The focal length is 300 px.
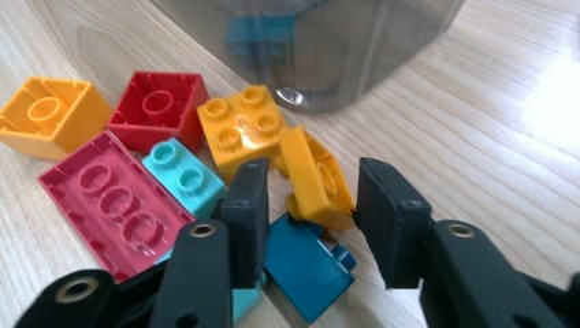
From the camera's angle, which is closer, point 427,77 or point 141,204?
point 141,204

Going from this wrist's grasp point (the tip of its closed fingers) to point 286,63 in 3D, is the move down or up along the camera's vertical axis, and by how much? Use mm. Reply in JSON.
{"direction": "up", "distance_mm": 45}

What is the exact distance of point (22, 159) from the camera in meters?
0.139

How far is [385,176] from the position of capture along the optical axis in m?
0.081

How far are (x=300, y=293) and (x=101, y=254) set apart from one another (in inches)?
2.74

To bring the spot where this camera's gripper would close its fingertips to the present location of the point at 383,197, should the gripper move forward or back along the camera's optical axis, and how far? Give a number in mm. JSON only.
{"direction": "back", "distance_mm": 38}

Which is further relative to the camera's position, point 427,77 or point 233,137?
point 427,77

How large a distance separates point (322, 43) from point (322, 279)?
0.077m

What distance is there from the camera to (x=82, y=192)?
114mm

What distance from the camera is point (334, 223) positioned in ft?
0.295

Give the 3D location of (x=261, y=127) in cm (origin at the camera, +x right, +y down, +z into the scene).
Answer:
(-1.1, -1.4, 11.9)

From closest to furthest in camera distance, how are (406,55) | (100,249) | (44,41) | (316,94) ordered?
(100,249)
(316,94)
(406,55)
(44,41)

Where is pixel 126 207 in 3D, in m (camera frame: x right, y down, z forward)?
(-0.060, 0.016, 0.110)

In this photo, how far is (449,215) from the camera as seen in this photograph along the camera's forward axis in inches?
4.57

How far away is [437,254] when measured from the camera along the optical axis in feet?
0.203

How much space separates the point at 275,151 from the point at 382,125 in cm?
5.6

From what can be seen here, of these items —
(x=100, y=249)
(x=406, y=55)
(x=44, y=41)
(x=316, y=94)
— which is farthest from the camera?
(x=44, y=41)

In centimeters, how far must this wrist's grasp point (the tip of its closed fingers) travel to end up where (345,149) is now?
3.0

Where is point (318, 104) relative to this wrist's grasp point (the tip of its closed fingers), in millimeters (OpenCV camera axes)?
(4, -33, 23)

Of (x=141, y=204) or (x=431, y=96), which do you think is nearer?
(x=141, y=204)

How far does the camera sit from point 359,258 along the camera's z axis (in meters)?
0.108

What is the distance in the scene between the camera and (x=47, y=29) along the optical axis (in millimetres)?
192

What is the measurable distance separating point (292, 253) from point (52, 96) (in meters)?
0.133

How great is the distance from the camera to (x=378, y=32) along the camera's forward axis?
11.1cm

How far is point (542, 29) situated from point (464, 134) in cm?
9.8

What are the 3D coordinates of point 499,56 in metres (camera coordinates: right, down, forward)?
(0.114, -0.058, 0.160)

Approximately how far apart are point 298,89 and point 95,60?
0.130 m
